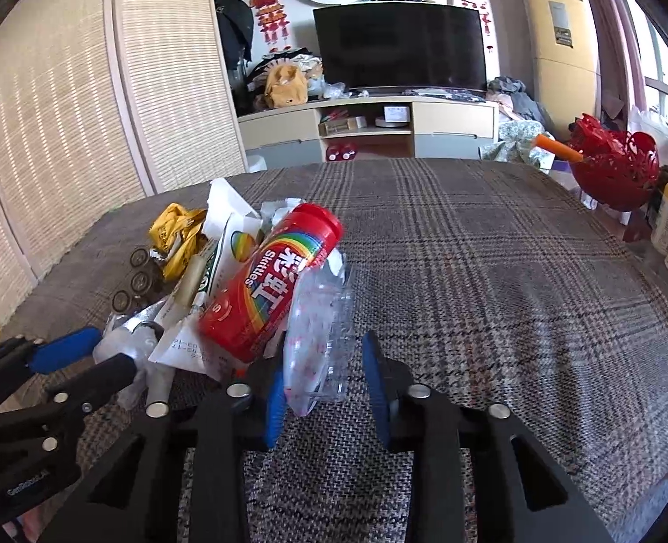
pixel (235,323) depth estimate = 11.9 cm
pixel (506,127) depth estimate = 114.7 cm
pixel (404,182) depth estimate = 35.0 cm
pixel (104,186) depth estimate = 54.0 cm
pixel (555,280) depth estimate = 17.0 cm
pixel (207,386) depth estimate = 14.1 cm
